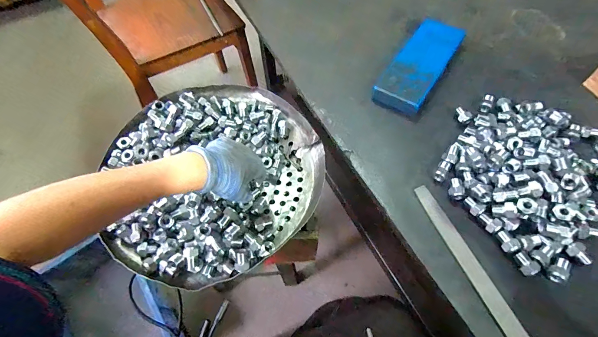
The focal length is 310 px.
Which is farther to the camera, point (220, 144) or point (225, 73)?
point (225, 73)

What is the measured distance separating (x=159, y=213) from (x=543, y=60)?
760 mm

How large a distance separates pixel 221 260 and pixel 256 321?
63.0cm

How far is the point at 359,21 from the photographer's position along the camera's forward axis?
731mm

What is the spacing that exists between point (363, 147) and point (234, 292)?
2.316 ft

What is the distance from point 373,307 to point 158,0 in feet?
3.462

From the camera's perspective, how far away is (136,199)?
32.9 centimetres

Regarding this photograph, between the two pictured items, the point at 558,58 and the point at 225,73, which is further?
the point at 225,73

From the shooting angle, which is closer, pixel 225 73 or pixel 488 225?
pixel 488 225

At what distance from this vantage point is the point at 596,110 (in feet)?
1.795

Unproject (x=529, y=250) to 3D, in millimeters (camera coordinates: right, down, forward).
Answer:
(308, 110, 417)

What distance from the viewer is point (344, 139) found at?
0.552 m

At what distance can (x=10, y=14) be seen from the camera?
6.781ft

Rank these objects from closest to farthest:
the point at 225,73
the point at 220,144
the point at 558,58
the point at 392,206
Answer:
the point at 220,144 → the point at 392,206 → the point at 558,58 → the point at 225,73

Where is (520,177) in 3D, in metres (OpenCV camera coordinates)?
(0.319, 0.013, 0.449)

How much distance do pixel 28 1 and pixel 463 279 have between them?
2.899 metres

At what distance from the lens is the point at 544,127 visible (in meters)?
0.519

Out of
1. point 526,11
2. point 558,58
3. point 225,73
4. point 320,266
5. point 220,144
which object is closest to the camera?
point 220,144

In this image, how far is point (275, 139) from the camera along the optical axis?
1.969 ft

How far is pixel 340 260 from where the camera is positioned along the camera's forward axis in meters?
1.001

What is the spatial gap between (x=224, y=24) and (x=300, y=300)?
86.8 centimetres

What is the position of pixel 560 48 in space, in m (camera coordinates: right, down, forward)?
(0.530, -0.243, 0.631)

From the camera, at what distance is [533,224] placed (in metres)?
0.430
